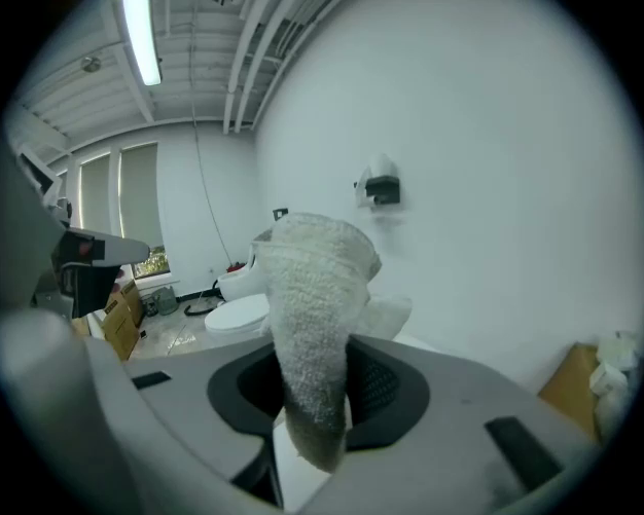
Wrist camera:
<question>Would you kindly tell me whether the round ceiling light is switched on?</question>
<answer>The ceiling light is switched on, but it is long and narrow rather than round.</answer>
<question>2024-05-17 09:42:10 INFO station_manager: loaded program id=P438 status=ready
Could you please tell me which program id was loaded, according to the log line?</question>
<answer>The loaded program id was P438.</answer>
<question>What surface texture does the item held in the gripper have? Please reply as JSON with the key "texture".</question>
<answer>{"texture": "fuzzy, like terry towelling"}</answer>
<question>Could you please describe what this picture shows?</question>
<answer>A gripper is holding a white cloth in a white-walled room, with a white toilet, tall windows and some cardboard boxes in the background.</answer>
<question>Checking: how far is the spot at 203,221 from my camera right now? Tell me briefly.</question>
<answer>194.2 cm.</answer>
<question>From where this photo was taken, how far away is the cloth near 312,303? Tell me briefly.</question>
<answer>Depth: 8.0 cm.</answer>
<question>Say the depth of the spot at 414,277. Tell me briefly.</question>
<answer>Its depth is about 59.7 cm.</answer>
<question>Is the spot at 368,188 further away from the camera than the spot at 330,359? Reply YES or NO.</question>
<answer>YES</answer>
